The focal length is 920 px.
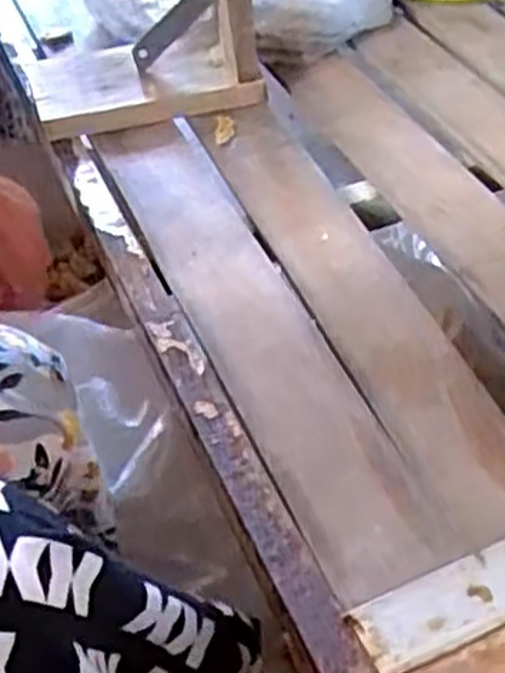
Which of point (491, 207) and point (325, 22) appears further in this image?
point (325, 22)

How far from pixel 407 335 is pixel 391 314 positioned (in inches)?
0.77

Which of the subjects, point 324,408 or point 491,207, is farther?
point 491,207

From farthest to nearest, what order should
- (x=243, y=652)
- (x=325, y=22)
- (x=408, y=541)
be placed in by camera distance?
1. (x=325, y=22)
2. (x=243, y=652)
3. (x=408, y=541)

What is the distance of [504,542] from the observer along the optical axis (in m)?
0.39

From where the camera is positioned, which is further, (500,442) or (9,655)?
(500,442)

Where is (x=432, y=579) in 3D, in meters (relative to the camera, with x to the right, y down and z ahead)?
(0.076, 0.102, 0.385)

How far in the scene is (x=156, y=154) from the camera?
2.034ft

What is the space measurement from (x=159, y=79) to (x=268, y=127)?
0.277 ft

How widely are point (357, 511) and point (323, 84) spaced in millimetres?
372

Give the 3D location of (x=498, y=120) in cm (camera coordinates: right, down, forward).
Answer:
(17.1, -15.0, 62.2)

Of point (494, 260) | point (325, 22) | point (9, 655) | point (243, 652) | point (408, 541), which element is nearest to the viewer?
point (9, 655)

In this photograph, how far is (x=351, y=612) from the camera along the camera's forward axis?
37.8cm

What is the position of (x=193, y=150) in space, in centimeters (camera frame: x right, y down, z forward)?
(-3.9, -12.5, 61.5)

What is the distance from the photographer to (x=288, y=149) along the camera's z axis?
24.94 inches

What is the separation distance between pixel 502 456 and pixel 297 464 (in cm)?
10.0

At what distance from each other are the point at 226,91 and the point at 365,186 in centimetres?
12.3

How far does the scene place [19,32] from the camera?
836 mm

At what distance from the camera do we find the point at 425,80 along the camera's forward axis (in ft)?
2.19

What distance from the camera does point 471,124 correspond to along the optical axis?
0.63 metres

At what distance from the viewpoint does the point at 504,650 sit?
0.36 m

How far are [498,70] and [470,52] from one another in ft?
0.11

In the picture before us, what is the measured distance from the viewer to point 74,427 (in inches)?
16.43
